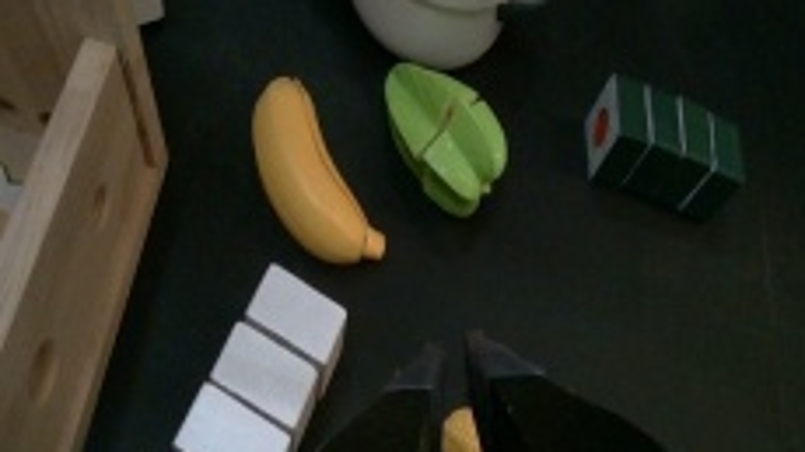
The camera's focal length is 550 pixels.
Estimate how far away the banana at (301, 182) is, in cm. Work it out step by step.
Physical size: about 3.4 cm
Edge pixels: (269, 199), (334, 165)
Apparent size = sqrt((334 - 269)^2 + (199 - 165)^2) = 73 px
Depth = focal length * physical size / apparent size = 550 * 3.4 / 73 = 25.6 cm
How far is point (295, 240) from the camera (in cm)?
28.3
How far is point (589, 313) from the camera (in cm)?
31.5
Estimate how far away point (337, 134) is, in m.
0.311
